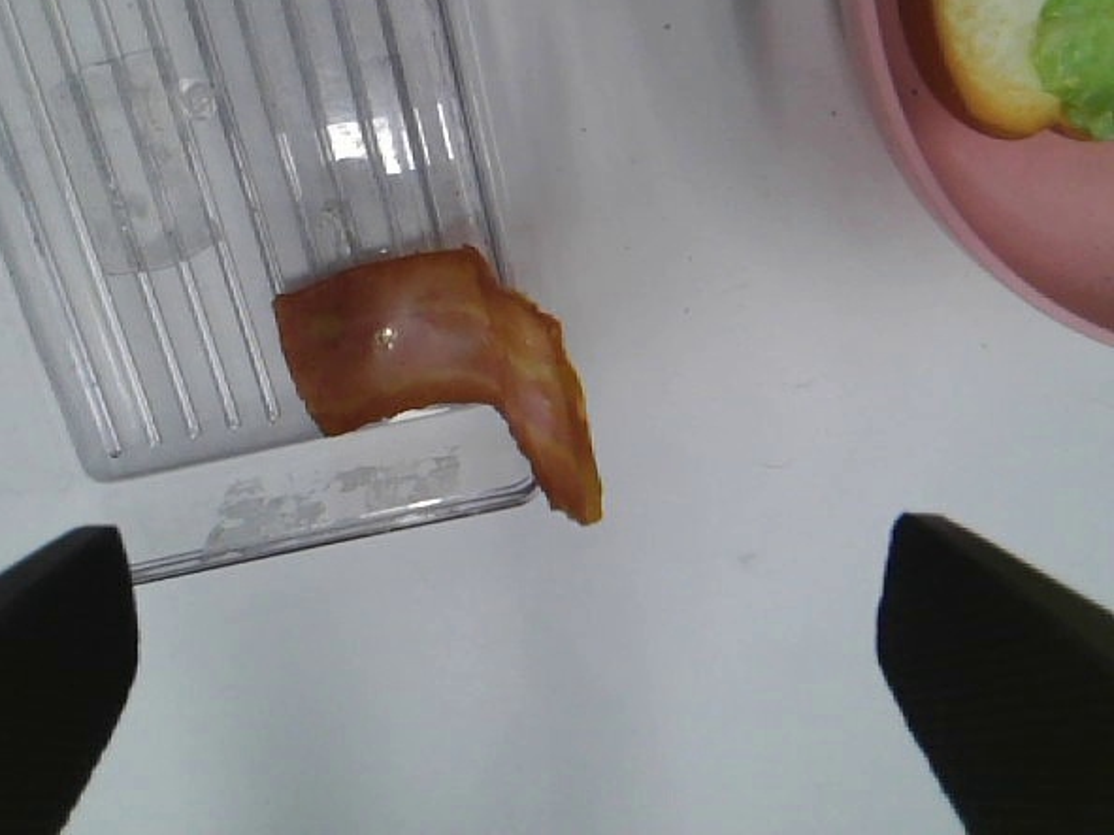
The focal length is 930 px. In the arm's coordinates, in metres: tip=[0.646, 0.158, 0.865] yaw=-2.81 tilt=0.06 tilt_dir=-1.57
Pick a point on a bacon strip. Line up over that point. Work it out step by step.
Bacon strip: at (445, 360)
Going straight down, the gripper lands at: (493, 369)
Error right in the picture ~ -0.012 m
Error up in the picture ~ -0.012 m
Picture right, in the arm's axes = (cos(yaw), sin(yaw)) = (cos(-2.81), sin(-2.81)) = (-0.946, -0.326)
Picture up, in the arm's axes = (-sin(yaw), cos(yaw)) = (0.326, -0.946)
Move = error right * picture right + error up * picture up = -0.012 * (-0.946, -0.326) + (-0.012) * (0.326, -0.946) = (0.007, 0.015) m
Target = tip + move = (0.646, 0.158) + (0.007, 0.015) = (0.653, 0.173) m
Length of the move = sqrt(0.007**2 + 0.015**2) = 0.017 m
Lined up before the move (within 0.02 m)? 0.017 < 0.02, so yes
